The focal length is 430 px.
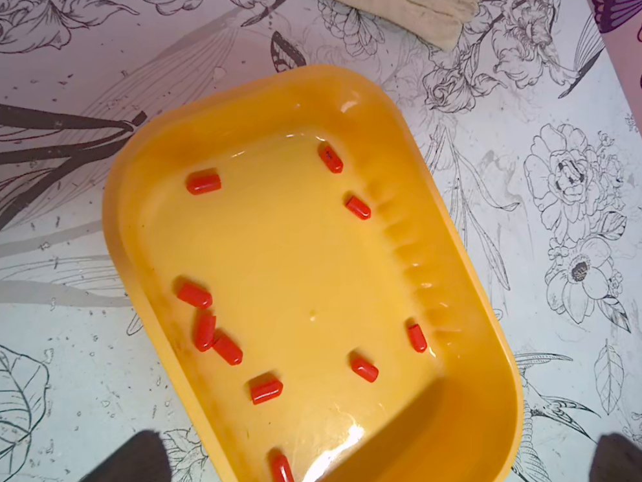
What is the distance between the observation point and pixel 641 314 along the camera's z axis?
40.0 cm

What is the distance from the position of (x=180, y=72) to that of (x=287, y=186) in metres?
0.091

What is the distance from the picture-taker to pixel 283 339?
27.8 centimetres

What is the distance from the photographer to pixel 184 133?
223 mm

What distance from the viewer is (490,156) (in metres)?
0.357

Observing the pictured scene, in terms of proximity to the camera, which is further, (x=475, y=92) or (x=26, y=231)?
(x=475, y=92)

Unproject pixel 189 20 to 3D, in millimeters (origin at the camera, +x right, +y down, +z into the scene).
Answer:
(-81, -132, 284)

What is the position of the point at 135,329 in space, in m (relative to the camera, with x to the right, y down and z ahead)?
(-0.098, 0.044, 0.256)

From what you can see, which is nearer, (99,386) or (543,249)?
(99,386)

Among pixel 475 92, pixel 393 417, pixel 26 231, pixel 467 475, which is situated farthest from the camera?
pixel 475 92

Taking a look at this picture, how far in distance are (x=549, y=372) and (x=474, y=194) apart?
15.6 cm

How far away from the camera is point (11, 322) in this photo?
240 millimetres

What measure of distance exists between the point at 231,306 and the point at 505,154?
25.7cm

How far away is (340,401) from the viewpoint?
285 millimetres

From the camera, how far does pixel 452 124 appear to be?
1.141 ft

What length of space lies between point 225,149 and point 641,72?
19.45 inches

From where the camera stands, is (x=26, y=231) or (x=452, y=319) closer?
(x=26, y=231)

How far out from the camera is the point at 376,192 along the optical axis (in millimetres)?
300

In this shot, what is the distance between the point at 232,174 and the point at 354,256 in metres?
0.094

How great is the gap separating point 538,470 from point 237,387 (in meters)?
0.248

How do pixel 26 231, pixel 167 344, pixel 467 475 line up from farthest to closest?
pixel 467 475 > pixel 26 231 > pixel 167 344

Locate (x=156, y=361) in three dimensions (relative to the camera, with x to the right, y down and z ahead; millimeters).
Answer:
(-87, 60, 258)

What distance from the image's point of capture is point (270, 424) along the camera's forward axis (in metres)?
0.270
